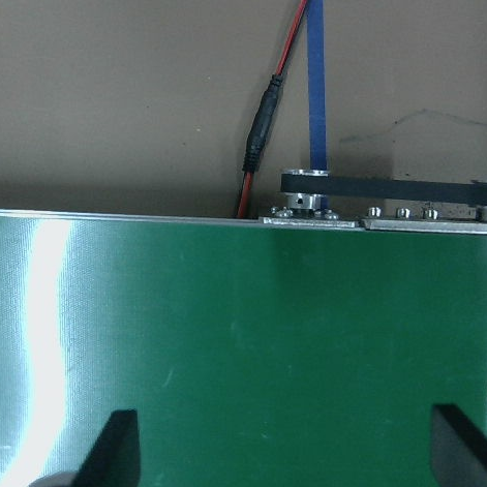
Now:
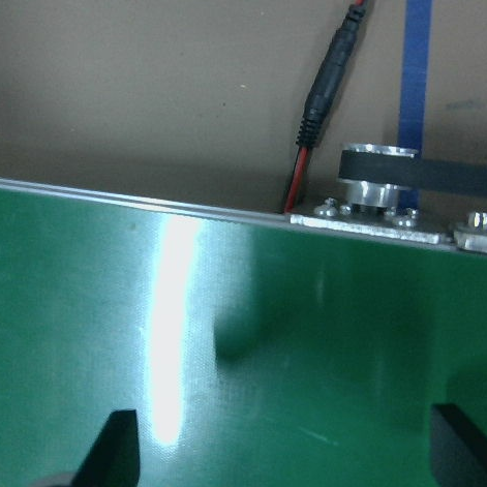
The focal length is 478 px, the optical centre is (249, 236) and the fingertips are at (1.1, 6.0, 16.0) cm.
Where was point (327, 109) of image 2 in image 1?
[262, 145]
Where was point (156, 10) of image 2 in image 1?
[124, 75]
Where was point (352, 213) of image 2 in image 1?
[293, 214]
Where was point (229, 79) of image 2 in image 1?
[186, 125]
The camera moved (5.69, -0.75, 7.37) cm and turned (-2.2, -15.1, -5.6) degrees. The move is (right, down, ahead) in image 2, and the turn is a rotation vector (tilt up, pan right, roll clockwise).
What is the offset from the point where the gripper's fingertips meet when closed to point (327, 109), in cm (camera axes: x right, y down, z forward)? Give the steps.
Same point in image 1: (262, 145)
Lens distortion: small
With the camera's turn undone = (262, 145) rotated by (2.2, 15.1, 5.6) degrees = (403, 129)
Parallax in x = 403 - 327 = 76 px
Pixels from centre = 403 - 249 = 154 px
Depth = (focal length * move right - pixels from centre * move ahead) / parallax = (478 * 5.69 - 154 * 7.37) / 76 = (2719.82 - 1134.98) / 76 = 1584.84 / 76 = 20.9 cm
Right of the camera = (x - centre x) * depth / focal length = (327 - 249) * 20.9 / 478 = 3.4 cm
Down from the camera = (y - centre y) * depth / focal length = (109 - 236) * 20.9 / 478 = -5.6 cm
Offset = (right, down, depth) - fingertips = (3.4, -5.6, 20.9) - (1.1, 6.0, 16.0) = (2.3, -11.6, 4.9) cm
If I closed now, would that point be between the fingertips? no
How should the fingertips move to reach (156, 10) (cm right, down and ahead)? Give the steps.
Same point in image 1: (124, 75)
Lens distortion: small
With the camera's turn undone = (124, 75) rotated by (2.2, 15.1, 5.6) degrees = (269, 54)
Parallax in x = 269 - 156 = 113 px
Pixels from centre = 269 - 249 = 20 px
Depth = (focal length * move right - pixels from centre * move ahead) / parallax = (478 * 5.69 - 20 * 7.37) / 113 = (2719.82 - 147.4) / 113 = 2572.42 / 113 = 22.8 cm
Right of the camera = (x - centre x) * depth / focal length = (156 - 249) * 22.8 / 478 = -4.4 cm
Down from the camera = (y - centre y) * depth / focal length = (10 - 236) * 22.8 / 478 = -10.8 cm
Offset = (right, down, depth) - fingertips = (-4.4, -10.8, 22.8) - (1.1, 6.0, 16.0) = (-5.5, -16.8, 6.8) cm
If I closed now, would that point be between the fingertips? no
